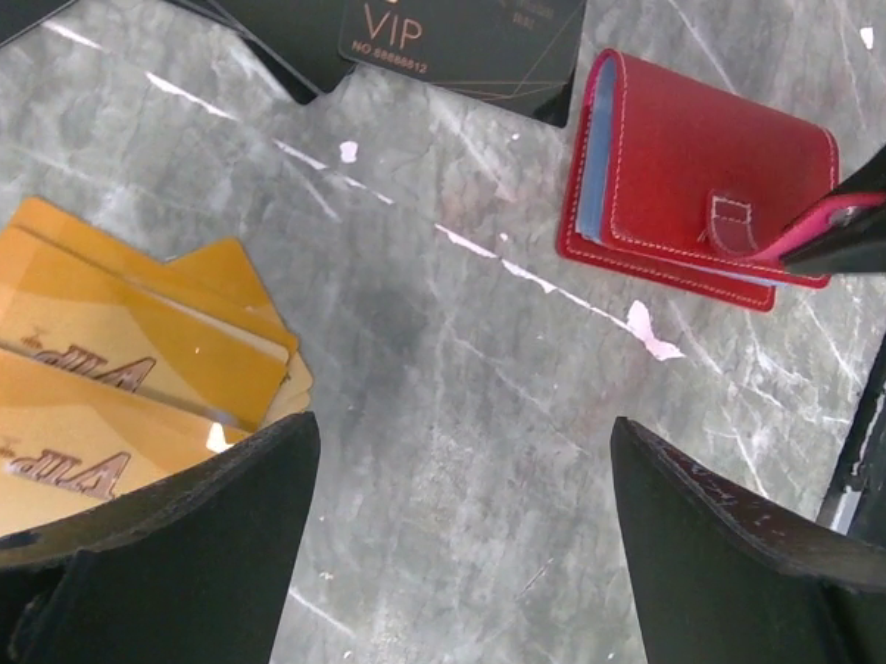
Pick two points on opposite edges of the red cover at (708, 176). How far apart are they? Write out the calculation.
Actual span: about 7.4 cm
Opposite edges: (678, 286), (731, 95)
Apparent span = sqrt((731 - 678)^2 + (286 - 95)^2) = 198 px
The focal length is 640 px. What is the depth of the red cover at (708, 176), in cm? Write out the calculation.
Distance from the camera = focal length * actual span / apparent span = 640 * 7.4 / 198 = 23.9 cm
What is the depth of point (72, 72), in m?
0.182
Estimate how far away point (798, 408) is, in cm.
28.6
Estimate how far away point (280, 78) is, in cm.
20.0
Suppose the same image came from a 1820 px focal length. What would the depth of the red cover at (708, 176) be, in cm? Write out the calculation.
Distance from the camera = focal length * actual span / apparent span = 1820 * 7.4 / 198 = 68.0 cm
